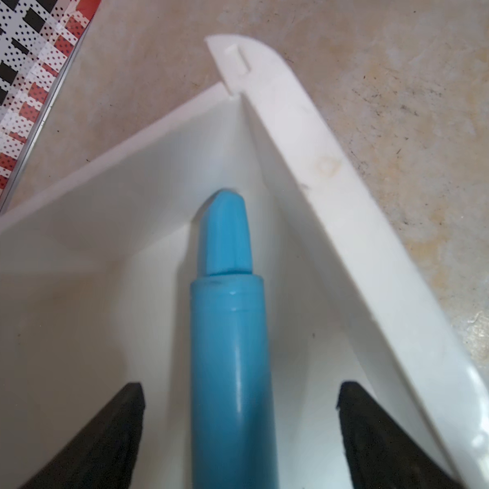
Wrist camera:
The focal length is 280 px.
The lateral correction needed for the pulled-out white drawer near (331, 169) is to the right.
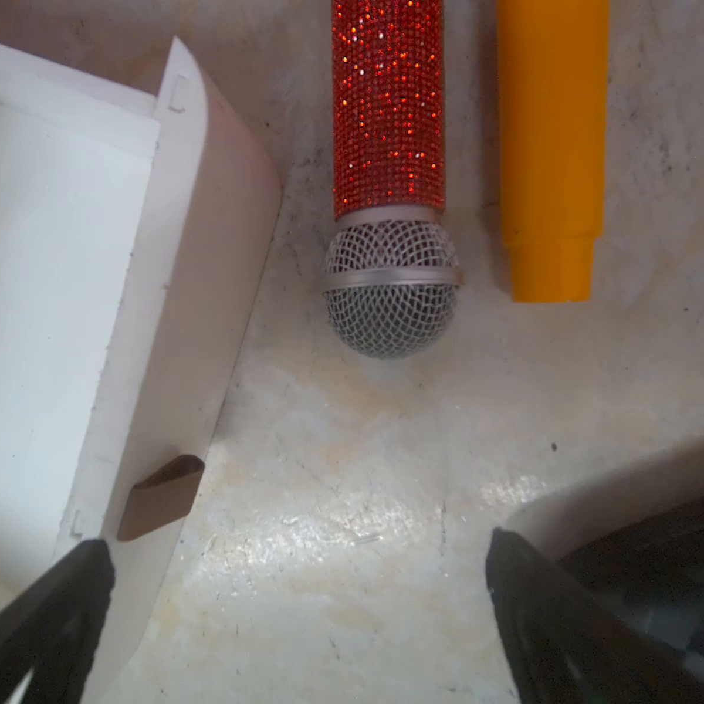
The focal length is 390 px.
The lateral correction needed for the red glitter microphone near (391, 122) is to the right.
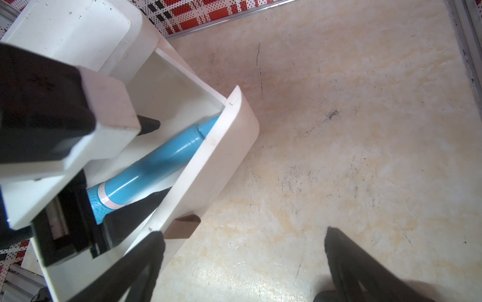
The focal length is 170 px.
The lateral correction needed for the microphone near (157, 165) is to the left.
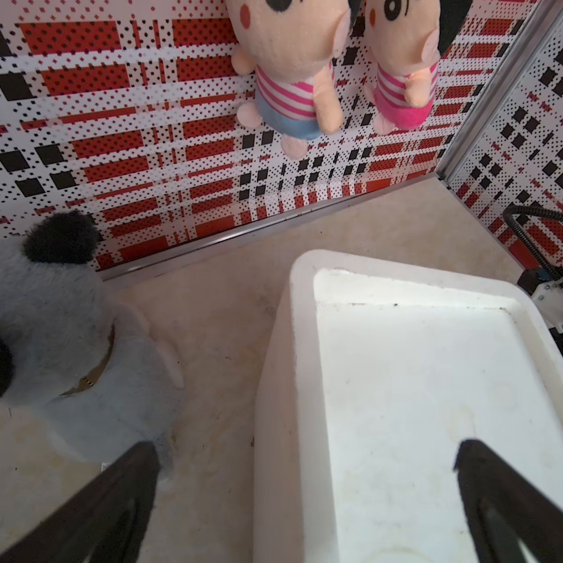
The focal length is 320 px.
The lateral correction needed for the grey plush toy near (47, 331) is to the left.
